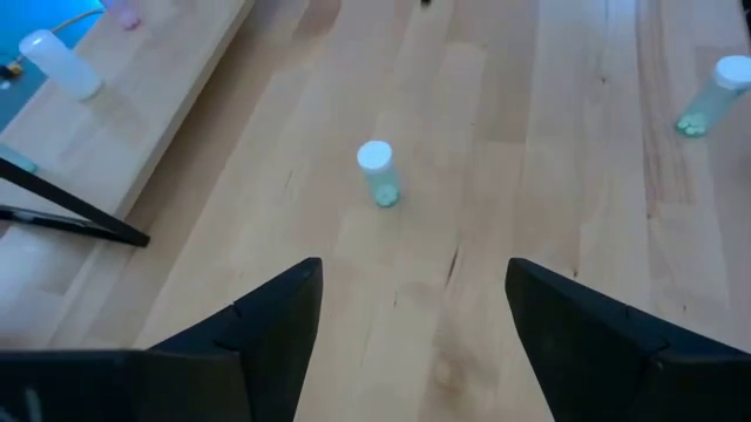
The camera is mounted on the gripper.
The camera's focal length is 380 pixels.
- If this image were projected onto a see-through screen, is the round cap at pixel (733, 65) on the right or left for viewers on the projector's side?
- right
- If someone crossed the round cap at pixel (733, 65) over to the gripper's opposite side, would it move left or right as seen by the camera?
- left
